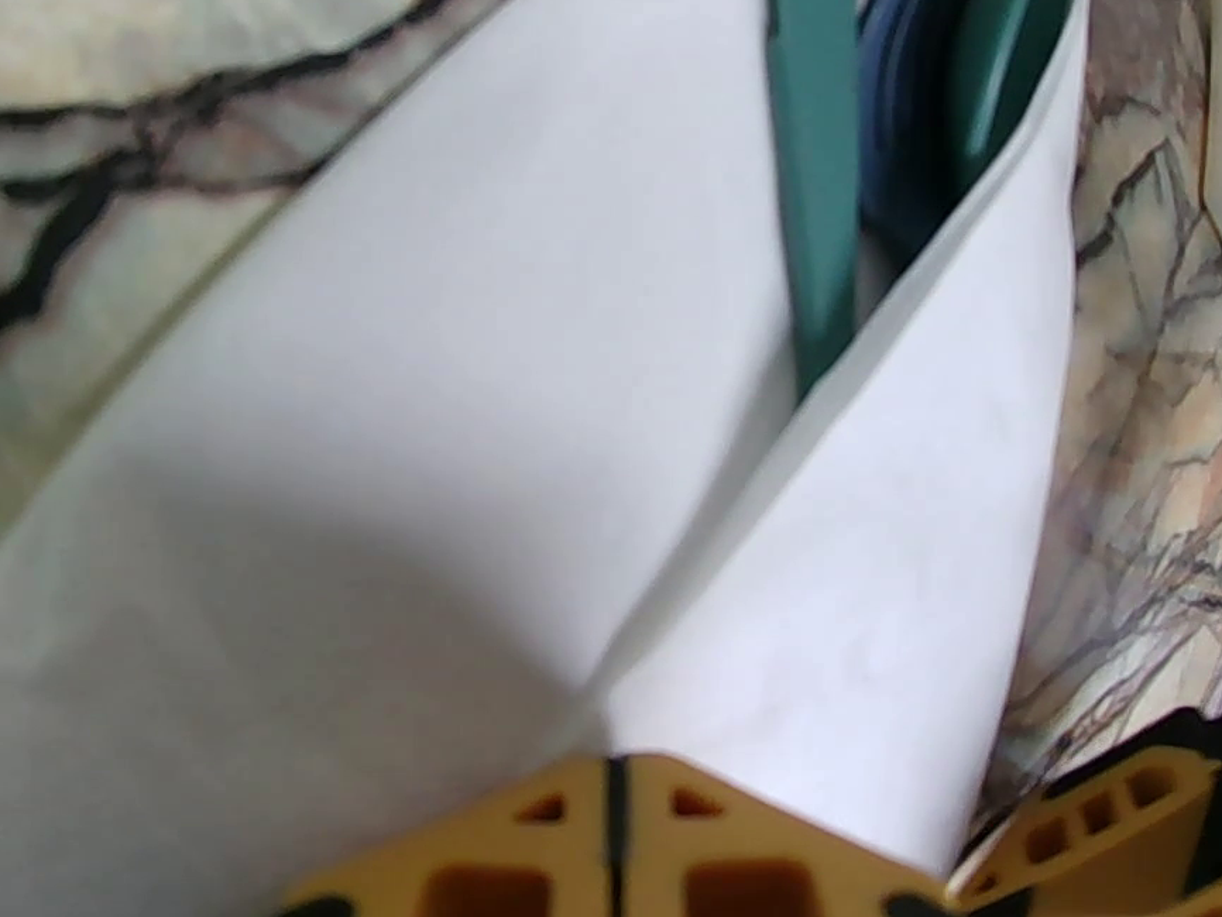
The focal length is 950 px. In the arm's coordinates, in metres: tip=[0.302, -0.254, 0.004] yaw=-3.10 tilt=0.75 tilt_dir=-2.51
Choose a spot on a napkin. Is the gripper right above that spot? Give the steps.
Napkin: at (433, 478)
Spot straight below the gripper: (569, 759)
Error right in the image ≈ -0.016 m
Error up in the image ≈ 0.034 m
Image right, in the arm's axes = (cos(yaw), sin(yaw)) = (cos(-3.10), sin(-3.10)) = (-0.999, -0.042)
Image up, in the arm's axes = (-sin(yaw), cos(yaw)) = (0.042, -0.999)
Move = error right × image right + error up × image up = -0.016 × (-0.999, -0.042) + 0.034 × (0.042, -0.999) = (0.017, -0.033) m
Target = tip + move = (0.302, -0.254) + (0.017, -0.033) = (0.319, -0.287) m
Distance to move = √(0.017² + (-0.033)²) = 0.037 m
Lined up (within 0.02 m)? 0.037 ≥ 0.02, so no
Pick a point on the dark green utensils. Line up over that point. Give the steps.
Dark green utensils: at (814, 95)
Spot straight below the gripper: (569, 759)
Error right in the image ≈ 0.027 m
Error up in the image ≈ 0.070 m
Image right, in the arm's axes = (cos(yaw), sin(yaw)) = (cos(-3.10), sin(-3.10)) = (-0.999, -0.042)
Image up, in the arm's axes = (-sin(yaw), cos(yaw)) = (0.042, -0.999)
Move = error right × image right + error up × image up = 0.027 × (-0.999, -0.042) + 0.070 × (0.042, -0.999) = (-0.024, -0.071) m
Target = tip + move = (0.302, -0.254) + (-0.024, -0.071) = (0.278, -0.325) m
Distance to move = √((-0.024)² + (-0.071)²) = 0.075 m
Lined up before moving (within 0.02 m)? 0.075 ≥ 0.02, so no
